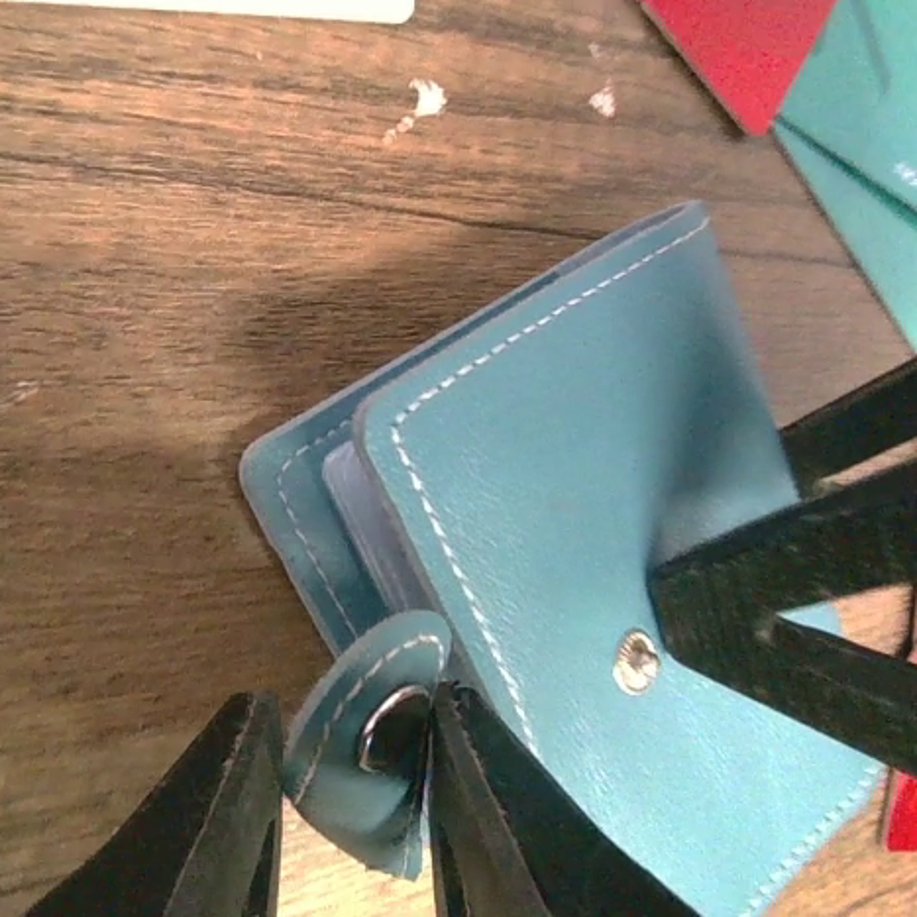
For alignment with the glossy red card located at <747, 32>, what lateral step should the arm take? Reply in plain English. Something like 0.069 metres right.
Would the gripper still be short of the glossy red card located at <747, 32> after advancing 0.06 metres in the direction it points? Answer yes or no. yes
How far laterally do the gripper fingers have to travel to be aligned with the card holder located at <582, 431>? Reply in plain English. Something like 0.030 metres right.
Using the camera on my hand, how far up or down is the glossy red card located at <747, 32> from where I point? Reply in plain English. Target offset 0.083 metres up.
In the gripper's camera frame: up or down to point at the card holder? Reply in plain English. Up, in its own frame.
Determine the axial distance between the fingertips and the card holder. Reply in plain English. 0.022 metres more.
